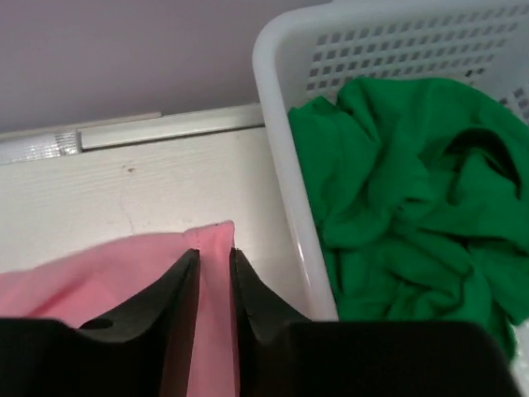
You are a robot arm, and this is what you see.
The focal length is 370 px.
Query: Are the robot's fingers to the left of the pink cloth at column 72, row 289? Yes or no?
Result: No
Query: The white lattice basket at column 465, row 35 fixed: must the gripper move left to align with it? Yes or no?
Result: No
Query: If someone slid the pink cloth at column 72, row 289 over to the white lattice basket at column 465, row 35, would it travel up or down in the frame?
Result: Up
